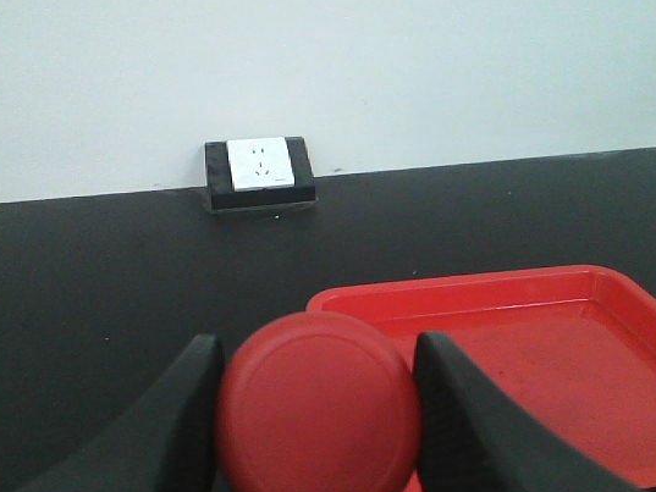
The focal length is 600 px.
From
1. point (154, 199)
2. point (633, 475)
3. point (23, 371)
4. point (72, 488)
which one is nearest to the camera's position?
point (72, 488)

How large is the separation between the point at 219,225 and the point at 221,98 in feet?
0.631

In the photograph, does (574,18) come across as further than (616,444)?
Yes

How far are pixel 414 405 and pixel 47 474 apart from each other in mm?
53

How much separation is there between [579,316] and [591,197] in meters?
0.328

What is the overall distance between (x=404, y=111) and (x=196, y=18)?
13.25 inches

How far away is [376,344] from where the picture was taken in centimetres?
10.4

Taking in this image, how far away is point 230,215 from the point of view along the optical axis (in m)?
0.812

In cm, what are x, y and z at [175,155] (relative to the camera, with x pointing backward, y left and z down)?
(-87.0, 22.1, -13.1)

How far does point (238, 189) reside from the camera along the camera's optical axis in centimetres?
81.9

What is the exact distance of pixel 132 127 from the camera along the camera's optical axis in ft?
2.744

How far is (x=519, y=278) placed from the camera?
61.0cm

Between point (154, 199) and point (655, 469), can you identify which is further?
point (154, 199)

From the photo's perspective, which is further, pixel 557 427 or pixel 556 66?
pixel 556 66

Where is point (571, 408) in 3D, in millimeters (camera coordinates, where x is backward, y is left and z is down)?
(-491, -194, 129)

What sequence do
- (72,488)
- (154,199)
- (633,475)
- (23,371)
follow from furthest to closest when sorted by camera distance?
(154,199) > (23,371) > (633,475) > (72,488)

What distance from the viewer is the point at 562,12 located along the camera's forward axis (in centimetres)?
90.9

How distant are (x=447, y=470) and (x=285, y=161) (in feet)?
2.622

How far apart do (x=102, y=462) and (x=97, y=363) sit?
50.4cm

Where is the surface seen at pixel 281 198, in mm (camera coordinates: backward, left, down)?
(-838, 65, -66)

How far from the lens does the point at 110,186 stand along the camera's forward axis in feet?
2.851

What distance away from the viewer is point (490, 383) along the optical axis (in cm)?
9.4

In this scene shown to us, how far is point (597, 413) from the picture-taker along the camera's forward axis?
0.487 meters
